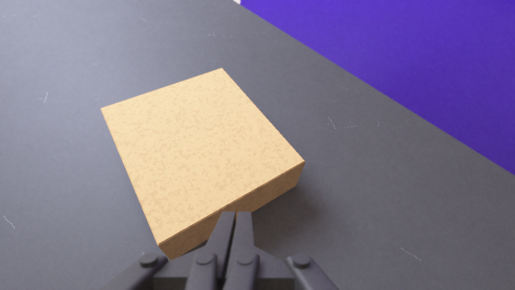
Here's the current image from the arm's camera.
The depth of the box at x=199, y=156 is 0.18 m.
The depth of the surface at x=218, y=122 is 0.20 m.
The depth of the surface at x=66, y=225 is 0.18 m.
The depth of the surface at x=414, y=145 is 0.25 m.
